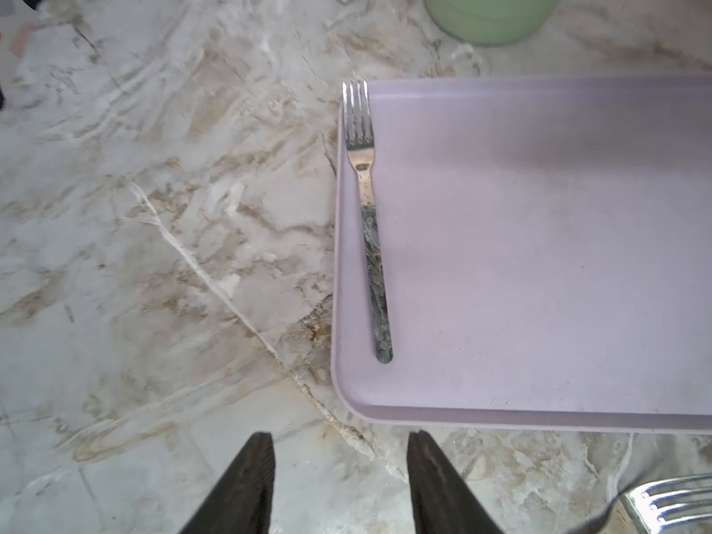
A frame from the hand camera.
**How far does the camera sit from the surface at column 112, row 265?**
24.0cm.

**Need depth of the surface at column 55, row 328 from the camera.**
22.6cm.

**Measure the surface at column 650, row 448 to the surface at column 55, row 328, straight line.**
44.3cm.

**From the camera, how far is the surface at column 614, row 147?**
26.7cm.

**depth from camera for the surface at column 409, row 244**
24.2cm.

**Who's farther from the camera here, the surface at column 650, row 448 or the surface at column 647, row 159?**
The surface at column 647, row 159.

